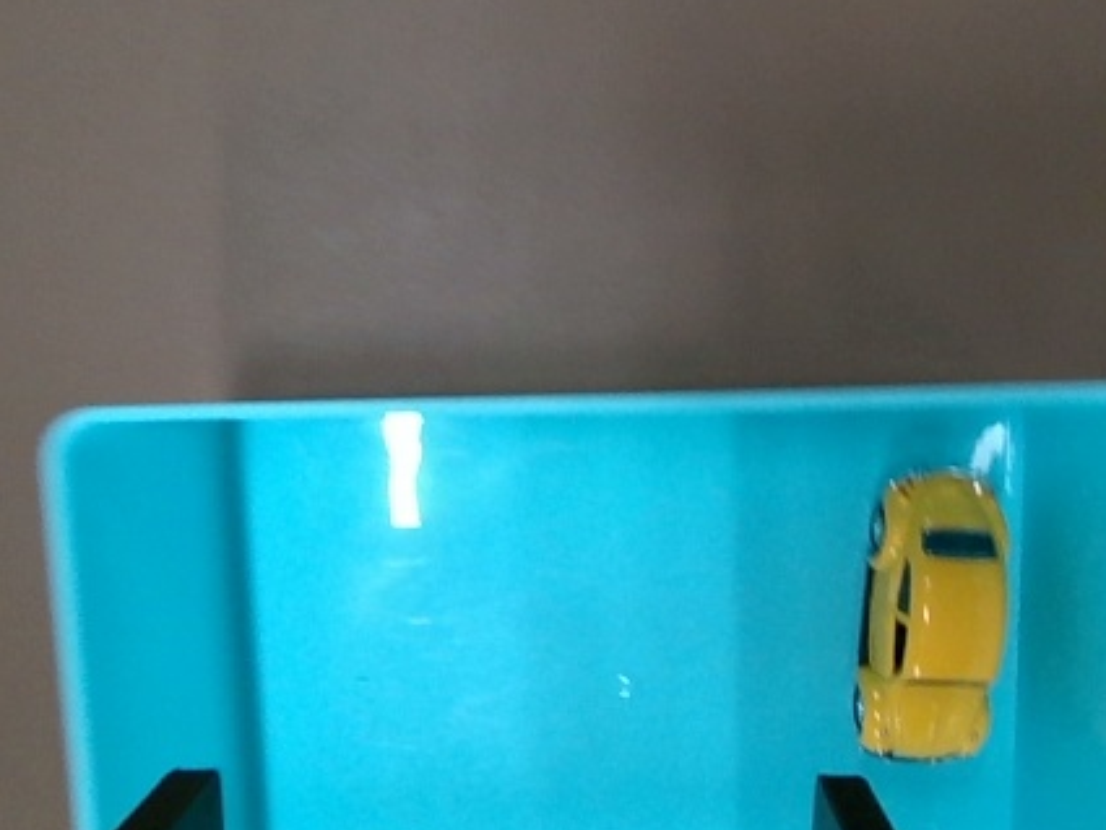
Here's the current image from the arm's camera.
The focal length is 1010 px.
(1) To tow the car closer to the centre of the photo, which side of it should the rope be tied to, right or left?
Solution: left
(2) After a quarter turn to the left, which edge would the car be closer to, the bottom or top?
Solution: top
